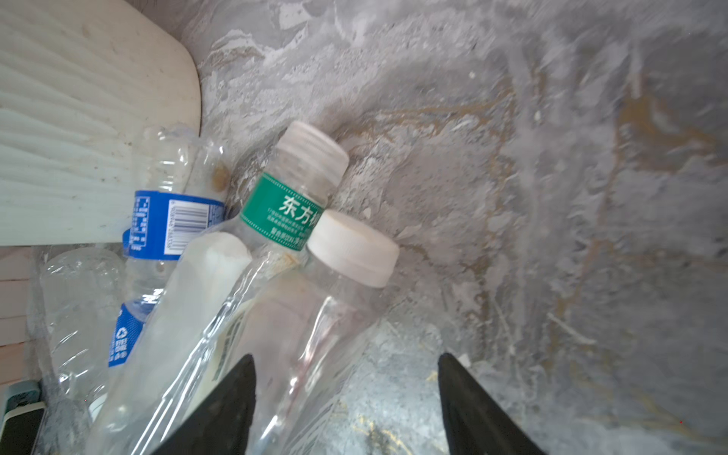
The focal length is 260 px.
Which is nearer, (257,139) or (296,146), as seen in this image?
(296,146)

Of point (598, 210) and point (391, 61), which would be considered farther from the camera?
point (391, 61)

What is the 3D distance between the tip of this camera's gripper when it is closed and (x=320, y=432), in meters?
0.09

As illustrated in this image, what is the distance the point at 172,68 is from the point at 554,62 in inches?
11.08

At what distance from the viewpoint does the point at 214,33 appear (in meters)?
0.25

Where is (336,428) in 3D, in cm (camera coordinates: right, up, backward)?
(-0.6, -11.4, -15.1)

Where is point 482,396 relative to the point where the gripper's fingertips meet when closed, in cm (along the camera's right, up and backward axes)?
(3.8, 0.6, 2.5)

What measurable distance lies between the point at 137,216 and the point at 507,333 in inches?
8.73

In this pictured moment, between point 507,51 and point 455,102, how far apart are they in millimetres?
30

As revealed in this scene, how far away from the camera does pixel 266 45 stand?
0.688 ft

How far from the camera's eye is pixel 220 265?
0.403 feet

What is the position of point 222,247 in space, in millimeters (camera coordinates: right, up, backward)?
(-62, -11, -127)

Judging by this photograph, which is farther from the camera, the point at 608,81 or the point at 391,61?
the point at 391,61

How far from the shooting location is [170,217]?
165 mm

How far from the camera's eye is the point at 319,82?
0.588 feet

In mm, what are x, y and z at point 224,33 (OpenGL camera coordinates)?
(-115, 169, -240)

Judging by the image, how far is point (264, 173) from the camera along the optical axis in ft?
0.45

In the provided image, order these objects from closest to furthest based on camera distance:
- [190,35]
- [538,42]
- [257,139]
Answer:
1. [538,42]
2. [257,139]
3. [190,35]

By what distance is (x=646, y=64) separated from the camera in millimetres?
100

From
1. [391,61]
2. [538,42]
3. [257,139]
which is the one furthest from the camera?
[257,139]

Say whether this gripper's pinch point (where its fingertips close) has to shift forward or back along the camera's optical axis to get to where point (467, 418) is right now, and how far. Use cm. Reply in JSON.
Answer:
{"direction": "back", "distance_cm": 2.2}

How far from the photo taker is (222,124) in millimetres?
229

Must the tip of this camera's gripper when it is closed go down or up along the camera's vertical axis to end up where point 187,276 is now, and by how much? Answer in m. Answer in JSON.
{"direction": "up", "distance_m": 0.025}

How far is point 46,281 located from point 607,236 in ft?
1.38

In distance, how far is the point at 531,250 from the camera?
113 mm

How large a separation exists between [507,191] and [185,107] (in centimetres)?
26.4

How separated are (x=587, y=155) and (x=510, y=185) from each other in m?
0.03
